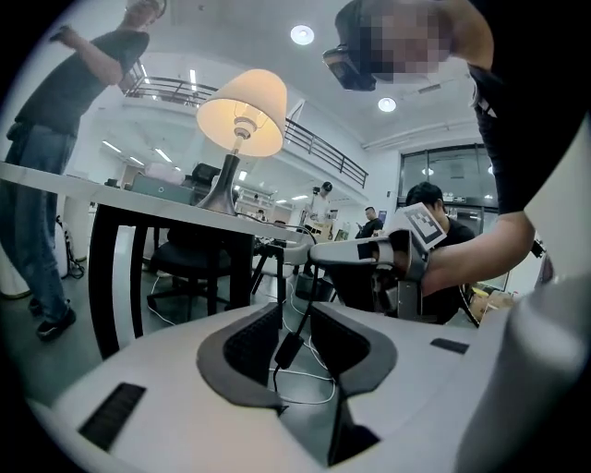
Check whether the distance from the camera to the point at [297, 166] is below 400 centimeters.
Yes.
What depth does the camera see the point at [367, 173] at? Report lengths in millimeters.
I'd estimate 4603 millimeters.
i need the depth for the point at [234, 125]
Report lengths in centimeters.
I'd estimate 26.1 centimeters.
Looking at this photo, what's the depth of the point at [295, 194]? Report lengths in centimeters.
It's about 470.8 centimeters away.
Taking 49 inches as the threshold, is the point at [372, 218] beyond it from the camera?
Yes.
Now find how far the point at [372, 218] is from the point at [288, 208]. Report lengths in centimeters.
I'd say 300.4 centimeters.
